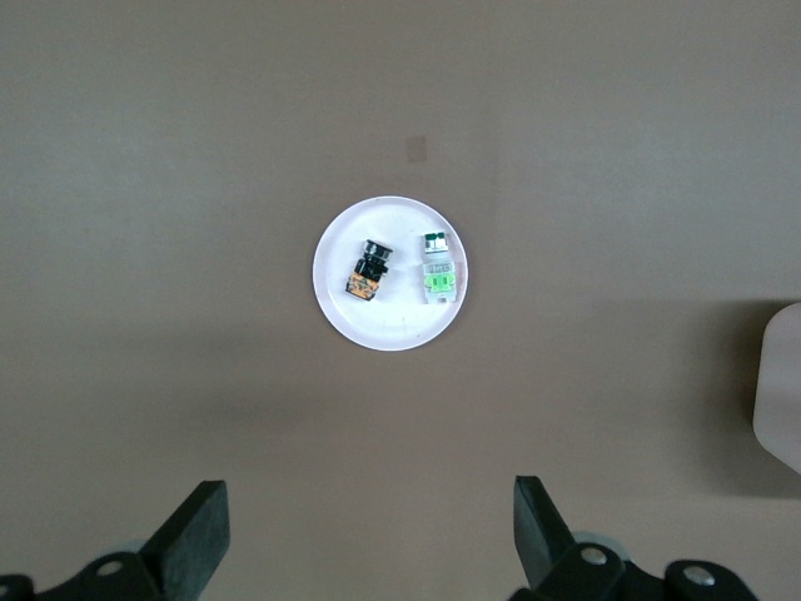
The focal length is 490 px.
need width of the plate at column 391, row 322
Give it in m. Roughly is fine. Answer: 0.18 m
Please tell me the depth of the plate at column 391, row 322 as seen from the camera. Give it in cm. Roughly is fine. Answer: 60 cm
